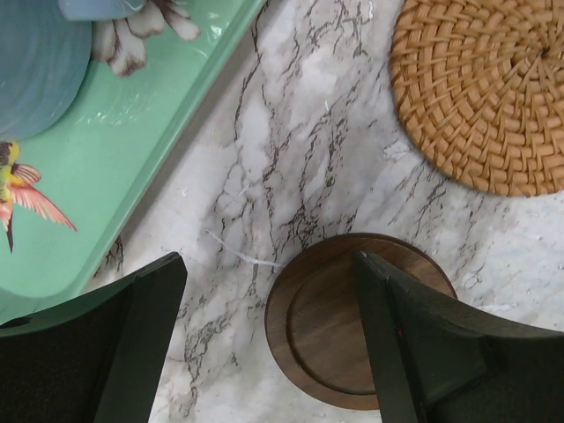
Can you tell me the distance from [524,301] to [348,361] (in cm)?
8.5

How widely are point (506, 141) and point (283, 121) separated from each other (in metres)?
0.090

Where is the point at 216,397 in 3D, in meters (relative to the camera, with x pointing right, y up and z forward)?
(-0.037, -0.098, 0.185)

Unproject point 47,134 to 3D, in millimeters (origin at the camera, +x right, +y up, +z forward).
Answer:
(-110, 38, 157)

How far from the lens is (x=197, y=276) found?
17.0cm

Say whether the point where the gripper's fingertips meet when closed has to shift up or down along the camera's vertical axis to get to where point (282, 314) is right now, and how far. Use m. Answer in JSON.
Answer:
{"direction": "down", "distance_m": 0.027}

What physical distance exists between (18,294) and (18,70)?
0.394ft

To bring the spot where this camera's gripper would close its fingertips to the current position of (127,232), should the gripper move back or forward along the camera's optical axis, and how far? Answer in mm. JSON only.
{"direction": "forward", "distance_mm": 20}

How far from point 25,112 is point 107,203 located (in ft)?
0.159

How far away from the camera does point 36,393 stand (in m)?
0.061

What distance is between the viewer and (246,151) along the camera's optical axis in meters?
0.154

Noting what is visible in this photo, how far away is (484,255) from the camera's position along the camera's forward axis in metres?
0.153

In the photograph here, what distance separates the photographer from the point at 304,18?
139 millimetres

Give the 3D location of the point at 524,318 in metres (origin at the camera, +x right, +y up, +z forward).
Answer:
(0.110, -0.047, 0.157)

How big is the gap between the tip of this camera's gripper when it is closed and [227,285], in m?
0.033

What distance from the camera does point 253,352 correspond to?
0.579ft

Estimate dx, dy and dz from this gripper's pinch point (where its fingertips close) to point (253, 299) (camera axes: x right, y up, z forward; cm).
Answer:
(-0.8, -2.2, 2.1)

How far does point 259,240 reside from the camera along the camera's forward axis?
16.2 cm

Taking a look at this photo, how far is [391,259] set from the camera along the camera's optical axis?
0.495 feet

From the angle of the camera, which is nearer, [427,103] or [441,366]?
[441,366]

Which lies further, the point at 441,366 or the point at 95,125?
the point at 95,125

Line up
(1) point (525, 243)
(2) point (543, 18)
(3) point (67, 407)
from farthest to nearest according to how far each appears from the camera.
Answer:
(1) point (525, 243) > (2) point (543, 18) > (3) point (67, 407)

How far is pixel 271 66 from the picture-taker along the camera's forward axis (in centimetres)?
14.5

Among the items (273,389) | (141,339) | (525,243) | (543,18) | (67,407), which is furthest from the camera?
(273,389)

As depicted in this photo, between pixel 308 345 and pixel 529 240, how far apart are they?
10.9 cm

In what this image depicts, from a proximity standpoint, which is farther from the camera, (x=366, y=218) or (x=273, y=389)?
(x=273, y=389)

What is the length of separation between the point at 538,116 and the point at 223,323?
0.165 meters
